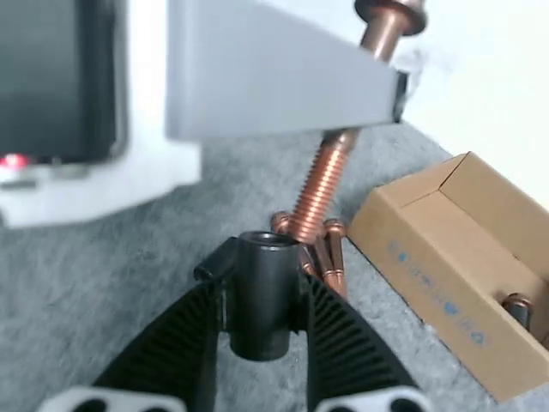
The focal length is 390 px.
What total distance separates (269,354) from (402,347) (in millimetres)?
160

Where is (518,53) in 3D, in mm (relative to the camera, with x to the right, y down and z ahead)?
(232, -152, 384)

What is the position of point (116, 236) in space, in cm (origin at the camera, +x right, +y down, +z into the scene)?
(-10.5, 1.9, 24.2)

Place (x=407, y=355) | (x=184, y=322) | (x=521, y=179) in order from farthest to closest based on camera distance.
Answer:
(x=521, y=179) > (x=407, y=355) > (x=184, y=322)

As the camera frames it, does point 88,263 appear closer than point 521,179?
Yes

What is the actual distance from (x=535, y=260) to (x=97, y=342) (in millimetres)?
347

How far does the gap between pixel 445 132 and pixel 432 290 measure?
269 mm

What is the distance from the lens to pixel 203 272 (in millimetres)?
229

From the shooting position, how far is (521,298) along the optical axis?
288mm

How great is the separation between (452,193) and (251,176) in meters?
0.20

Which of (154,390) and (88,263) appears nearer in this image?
(154,390)

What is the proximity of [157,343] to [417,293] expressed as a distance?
21.6 cm

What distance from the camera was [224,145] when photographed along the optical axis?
0.34 m

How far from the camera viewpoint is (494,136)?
0.43m

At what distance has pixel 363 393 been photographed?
0.254ft

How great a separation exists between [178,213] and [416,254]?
164mm

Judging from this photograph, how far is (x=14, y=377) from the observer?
0.17 m

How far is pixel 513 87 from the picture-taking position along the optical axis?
39.8cm

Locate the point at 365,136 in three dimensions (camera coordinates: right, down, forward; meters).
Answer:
(0.090, -0.078, 0.430)

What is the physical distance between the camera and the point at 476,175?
357 mm

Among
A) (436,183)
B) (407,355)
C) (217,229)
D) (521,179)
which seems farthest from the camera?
(521,179)

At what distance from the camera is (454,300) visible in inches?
9.63

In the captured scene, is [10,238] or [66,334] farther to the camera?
[10,238]
